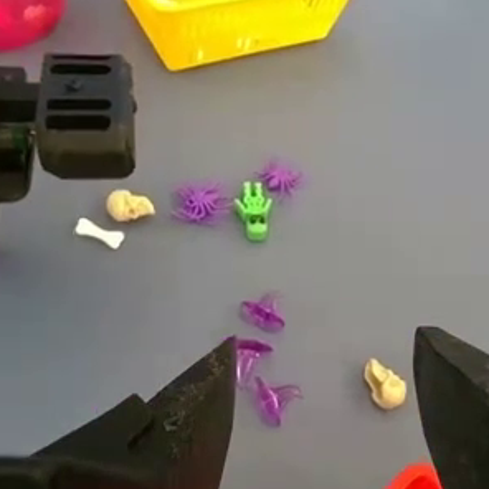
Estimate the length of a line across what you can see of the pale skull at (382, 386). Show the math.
Physical size ≈ 2.5 cm
Opposite edges: (363, 367), (402, 405)
Size in pixels = sqrt((402 - 363)^2 + (405 - 367)^2) = 54 px
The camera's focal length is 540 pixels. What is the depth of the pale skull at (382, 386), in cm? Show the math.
Distance = focal length * physical size / size in pixels = 540 * 2.5 / 54 = 25.0 cm
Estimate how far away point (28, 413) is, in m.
0.23
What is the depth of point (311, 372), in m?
0.26
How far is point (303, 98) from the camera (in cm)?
35.7
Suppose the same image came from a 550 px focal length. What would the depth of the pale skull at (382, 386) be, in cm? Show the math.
Distance = focal length * physical size / size in pixels = 550 * 2.5 / 54 = 25.5 cm
